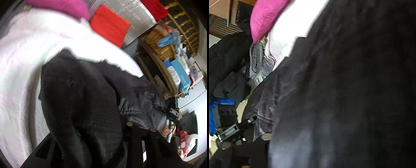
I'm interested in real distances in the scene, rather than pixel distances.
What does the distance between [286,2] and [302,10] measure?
0.095 m

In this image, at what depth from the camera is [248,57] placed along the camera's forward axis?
0.854 meters

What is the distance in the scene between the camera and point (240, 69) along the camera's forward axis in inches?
33.12

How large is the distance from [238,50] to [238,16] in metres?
0.387

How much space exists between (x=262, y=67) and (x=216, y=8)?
2.403 feet

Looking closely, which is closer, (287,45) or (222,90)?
(287,45)

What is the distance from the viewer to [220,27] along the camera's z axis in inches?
139.02

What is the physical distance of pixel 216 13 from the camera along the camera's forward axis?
95.5 centimetres

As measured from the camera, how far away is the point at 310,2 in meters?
0.449

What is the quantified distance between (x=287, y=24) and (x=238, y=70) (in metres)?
0.482

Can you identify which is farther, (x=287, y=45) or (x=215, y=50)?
(x=215, y=50)

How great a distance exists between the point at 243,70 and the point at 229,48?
0.545 ft

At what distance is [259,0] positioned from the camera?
0.613 metres

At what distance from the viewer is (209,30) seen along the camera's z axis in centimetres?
338.5

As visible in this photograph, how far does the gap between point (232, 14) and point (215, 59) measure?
0.418 metres

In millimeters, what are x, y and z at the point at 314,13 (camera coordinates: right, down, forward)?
(2, -224, 428)

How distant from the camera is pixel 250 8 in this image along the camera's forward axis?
880mm

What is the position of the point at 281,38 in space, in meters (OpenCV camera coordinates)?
(-0.147, -0.209, 0.649)

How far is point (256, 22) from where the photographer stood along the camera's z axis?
636 mm

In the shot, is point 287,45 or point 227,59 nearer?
point 287,45

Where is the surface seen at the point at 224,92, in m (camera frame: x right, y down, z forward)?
(-0.536, 0.064, 0.770)
